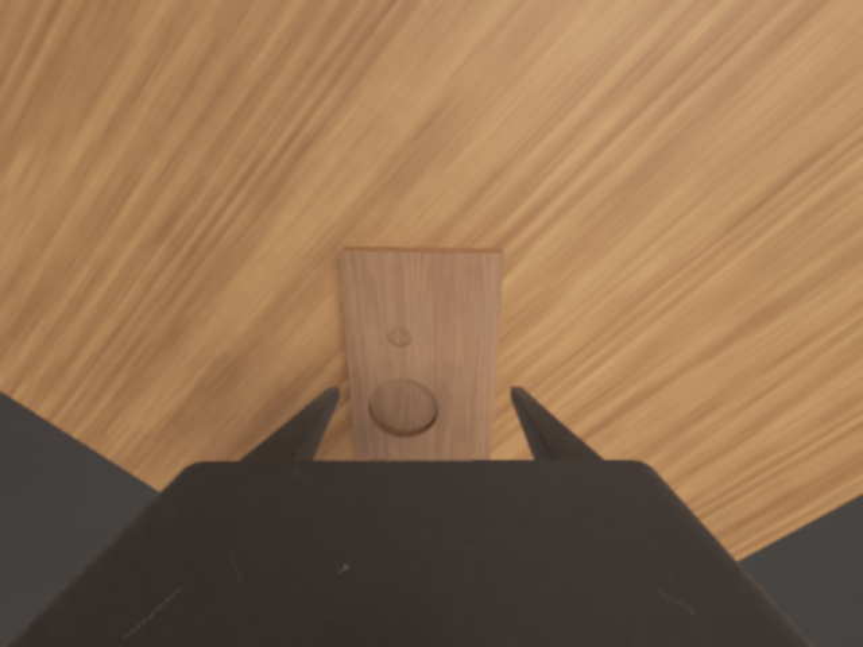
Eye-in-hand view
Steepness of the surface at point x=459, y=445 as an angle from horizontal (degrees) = 0°
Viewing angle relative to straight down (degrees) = 23°
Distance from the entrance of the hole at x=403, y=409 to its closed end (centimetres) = 0.7 cm
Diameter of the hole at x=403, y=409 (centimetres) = 4.1 cm
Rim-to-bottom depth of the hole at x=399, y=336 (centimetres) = 0.3 cm
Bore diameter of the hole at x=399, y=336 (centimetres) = 1.3 cm
